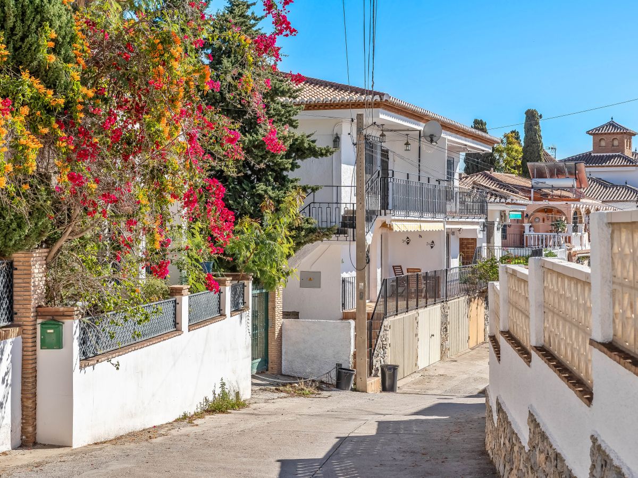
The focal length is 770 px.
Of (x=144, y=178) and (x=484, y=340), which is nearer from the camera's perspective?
(x=144, y=178)

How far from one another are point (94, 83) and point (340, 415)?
7877 millimetres

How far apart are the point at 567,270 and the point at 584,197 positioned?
152 feet

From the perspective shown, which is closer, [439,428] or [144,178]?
[144,178]

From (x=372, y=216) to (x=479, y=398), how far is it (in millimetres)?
7155

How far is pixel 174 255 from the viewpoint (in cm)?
1468

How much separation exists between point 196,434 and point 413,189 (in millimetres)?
17160

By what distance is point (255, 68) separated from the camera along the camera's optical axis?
42.9ft

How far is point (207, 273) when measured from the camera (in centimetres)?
1430

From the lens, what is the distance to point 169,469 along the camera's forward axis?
8803mm

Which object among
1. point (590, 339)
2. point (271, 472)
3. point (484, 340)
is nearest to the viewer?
point (590, 339)

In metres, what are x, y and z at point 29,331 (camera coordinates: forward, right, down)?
(9.47, -3.56, 1.13)

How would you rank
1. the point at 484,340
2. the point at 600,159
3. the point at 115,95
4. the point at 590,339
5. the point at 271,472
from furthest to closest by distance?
the point at 600,159, the point at 484,340, the point at 115,95, the point at 271,472, the point at 590,339

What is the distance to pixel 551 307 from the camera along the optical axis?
6.72 m

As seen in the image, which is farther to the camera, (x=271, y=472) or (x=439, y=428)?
(x=439, y=428)

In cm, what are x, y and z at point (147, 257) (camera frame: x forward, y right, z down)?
(1182, -264, 29)

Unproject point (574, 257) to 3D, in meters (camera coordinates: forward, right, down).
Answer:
(40.27, 13.48, 1.00)

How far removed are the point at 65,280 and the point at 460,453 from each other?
5951 millimetres

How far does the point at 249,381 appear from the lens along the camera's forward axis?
16.9m

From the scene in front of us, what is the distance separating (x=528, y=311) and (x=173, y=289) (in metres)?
7.19

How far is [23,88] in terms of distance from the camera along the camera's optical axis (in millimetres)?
9225

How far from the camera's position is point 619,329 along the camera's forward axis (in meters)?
4.53

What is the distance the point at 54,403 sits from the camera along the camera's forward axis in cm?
952
